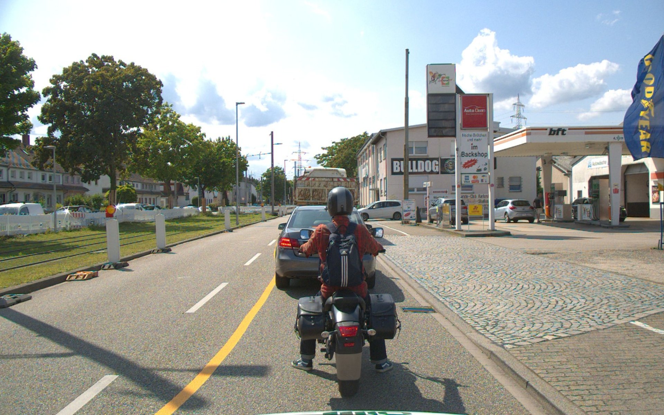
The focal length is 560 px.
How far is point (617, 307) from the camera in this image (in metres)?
7.62

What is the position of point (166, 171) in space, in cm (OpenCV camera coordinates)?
(-1689, -304, 5502)

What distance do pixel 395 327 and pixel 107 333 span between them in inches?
163

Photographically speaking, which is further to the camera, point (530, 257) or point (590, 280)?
point (530, 257)

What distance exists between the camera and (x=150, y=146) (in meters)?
53.9

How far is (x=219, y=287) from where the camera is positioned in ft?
33.7

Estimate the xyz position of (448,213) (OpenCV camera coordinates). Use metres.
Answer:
(5.67, 0.48, 28.43)

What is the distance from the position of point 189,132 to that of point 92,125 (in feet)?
66.3

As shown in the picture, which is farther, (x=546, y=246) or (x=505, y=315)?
(x=546, y=246)

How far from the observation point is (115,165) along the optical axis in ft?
138

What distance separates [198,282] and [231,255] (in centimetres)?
554

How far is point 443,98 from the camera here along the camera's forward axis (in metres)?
25.6

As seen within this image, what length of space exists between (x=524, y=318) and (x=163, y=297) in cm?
573

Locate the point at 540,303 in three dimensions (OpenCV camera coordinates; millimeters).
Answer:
(2977, 1392, 8193)

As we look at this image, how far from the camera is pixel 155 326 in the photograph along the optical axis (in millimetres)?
7024

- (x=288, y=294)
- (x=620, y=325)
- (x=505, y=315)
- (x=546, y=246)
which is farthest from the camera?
(x=546, y=246)

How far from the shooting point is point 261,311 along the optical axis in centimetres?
802

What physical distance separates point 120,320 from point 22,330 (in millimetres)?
1181

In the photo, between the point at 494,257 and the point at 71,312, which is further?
the point at 494,257

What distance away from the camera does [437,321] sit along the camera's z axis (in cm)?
745

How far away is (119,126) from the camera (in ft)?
125

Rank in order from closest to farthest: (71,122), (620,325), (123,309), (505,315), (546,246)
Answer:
(620,325) → (505,315) → (123,309) → (546,246) → (71,122)

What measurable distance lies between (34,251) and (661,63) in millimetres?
21307
